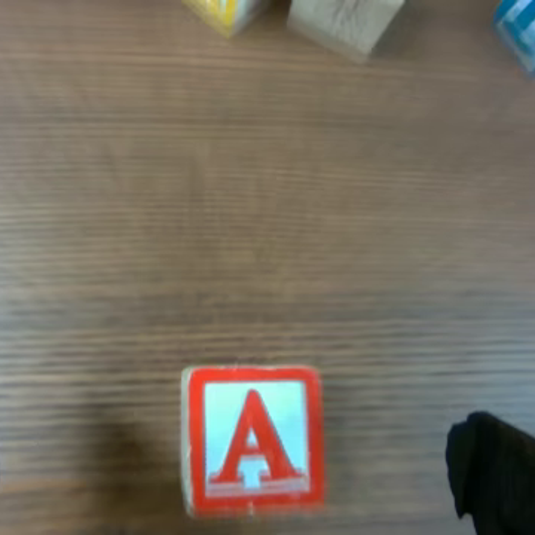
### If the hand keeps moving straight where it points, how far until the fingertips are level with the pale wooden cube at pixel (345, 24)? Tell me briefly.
Looks like 10.1 cm.

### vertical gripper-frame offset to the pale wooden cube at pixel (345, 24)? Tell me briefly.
7.5 cm up in the tool frame.

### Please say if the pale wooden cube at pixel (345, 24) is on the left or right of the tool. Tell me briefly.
Right, judging by the image.

